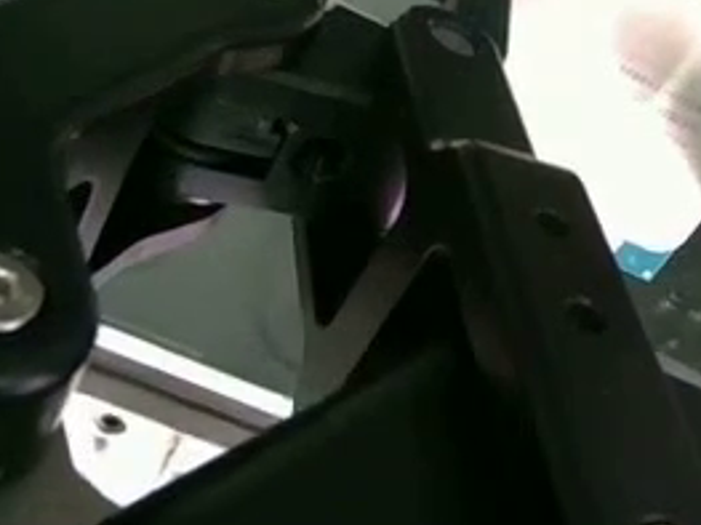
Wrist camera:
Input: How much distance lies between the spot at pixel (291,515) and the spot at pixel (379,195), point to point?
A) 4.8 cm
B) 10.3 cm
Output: A
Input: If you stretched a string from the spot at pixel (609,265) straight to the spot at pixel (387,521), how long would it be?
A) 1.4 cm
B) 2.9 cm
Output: B
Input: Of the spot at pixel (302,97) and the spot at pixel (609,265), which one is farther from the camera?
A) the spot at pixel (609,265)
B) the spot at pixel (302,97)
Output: B
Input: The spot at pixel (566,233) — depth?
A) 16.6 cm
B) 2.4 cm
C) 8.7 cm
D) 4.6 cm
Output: C
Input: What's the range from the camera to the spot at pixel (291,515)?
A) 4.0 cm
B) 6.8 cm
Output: B
